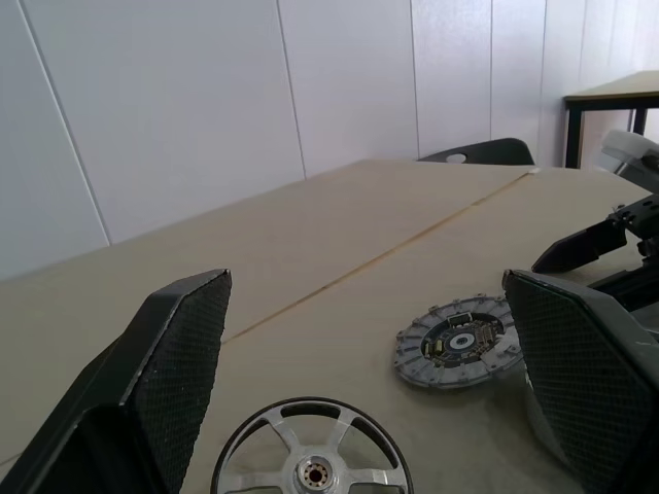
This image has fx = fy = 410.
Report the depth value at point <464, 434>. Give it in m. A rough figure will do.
0.19 metres
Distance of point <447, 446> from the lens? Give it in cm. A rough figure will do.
18 centimetres
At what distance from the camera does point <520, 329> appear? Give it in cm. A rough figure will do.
10 centimetres
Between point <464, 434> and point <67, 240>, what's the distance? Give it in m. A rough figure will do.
0.56 metres
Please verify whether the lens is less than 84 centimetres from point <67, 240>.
yes
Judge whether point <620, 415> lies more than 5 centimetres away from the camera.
yes
